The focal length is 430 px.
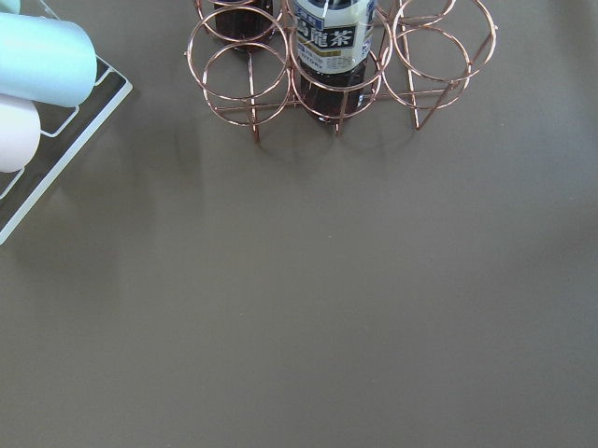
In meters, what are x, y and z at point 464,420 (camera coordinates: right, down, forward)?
(0.165, 0.194, 0.434)

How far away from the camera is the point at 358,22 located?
12.49 inches

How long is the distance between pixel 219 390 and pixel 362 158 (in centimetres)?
28.4

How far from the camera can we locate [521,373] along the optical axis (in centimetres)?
43.9

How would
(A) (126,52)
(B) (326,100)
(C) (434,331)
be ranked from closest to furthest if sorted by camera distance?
(B) (326,100)
(C) (434,331)
(A) (126,52)

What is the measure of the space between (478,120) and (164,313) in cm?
39.4

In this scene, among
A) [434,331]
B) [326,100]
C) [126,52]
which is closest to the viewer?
[326,100]

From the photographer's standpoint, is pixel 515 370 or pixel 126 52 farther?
pixel 126 52

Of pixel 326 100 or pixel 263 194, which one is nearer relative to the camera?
pixel 326 100

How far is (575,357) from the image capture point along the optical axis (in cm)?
44.0

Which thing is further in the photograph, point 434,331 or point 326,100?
point 434,331

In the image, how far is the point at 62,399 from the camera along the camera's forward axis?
0.441m

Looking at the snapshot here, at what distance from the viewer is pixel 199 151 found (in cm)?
47.3

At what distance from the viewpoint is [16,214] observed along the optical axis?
456mm

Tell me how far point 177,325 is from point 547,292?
0.384 m

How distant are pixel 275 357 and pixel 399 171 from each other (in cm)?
23.6

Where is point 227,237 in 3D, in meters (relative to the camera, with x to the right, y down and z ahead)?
(-0.076, 0.012, 0.461)

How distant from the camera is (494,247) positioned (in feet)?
1.494

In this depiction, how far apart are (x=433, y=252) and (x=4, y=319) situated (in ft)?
1.491

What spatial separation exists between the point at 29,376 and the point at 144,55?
365 millimetres

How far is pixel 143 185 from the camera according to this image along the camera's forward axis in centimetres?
46.9

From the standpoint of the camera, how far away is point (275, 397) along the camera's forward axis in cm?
43.9

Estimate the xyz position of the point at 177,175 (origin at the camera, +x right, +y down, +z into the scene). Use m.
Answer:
(-0.131, -0.055, 0.470)
